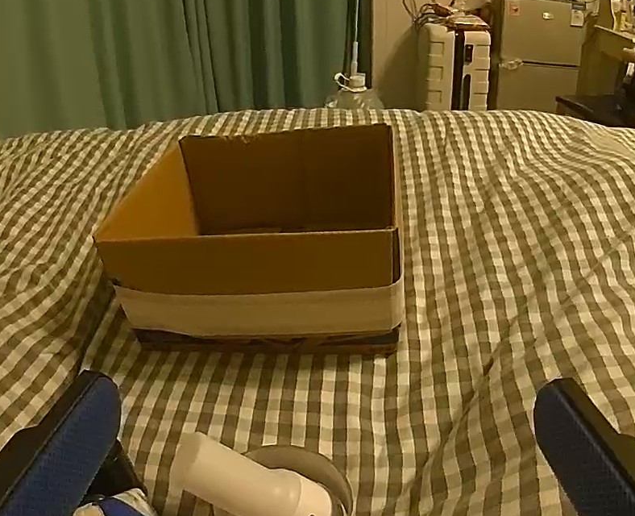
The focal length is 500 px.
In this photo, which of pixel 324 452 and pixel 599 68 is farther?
pixel 599 68

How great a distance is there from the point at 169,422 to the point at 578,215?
0.38m

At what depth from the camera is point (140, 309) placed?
13.41 inches

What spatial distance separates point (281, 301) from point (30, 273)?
0.27m

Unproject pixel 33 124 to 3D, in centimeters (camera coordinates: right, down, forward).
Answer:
(-91.1, -41.5, 135.7)

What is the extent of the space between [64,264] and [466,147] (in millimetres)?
486

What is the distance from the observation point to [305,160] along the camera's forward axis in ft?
1.55

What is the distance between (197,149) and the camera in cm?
47.1

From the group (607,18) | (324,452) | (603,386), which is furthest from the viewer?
(607,18)

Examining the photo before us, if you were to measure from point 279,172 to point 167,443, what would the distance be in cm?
28.0

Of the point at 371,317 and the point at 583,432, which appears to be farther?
the point at 371,317

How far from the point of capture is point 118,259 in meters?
0.32

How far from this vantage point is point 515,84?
6.502 ft

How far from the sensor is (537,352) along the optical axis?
0.932 ft

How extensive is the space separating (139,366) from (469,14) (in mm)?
2160

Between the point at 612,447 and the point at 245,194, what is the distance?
1.466 ft

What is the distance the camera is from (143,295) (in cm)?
33.3

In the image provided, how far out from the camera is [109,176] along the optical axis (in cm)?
59.8

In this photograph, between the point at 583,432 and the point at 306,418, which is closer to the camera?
the point at 583,432

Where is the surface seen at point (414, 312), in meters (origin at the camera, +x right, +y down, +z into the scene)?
(0.079, 0.045, 0.398)

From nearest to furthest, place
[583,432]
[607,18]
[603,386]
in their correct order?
1. [583,432]
2. [603,386]
3. [607,18]

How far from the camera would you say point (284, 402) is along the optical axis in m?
0.34

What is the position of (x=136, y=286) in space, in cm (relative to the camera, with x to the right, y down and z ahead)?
(-12.6, 2.1, 32.9)
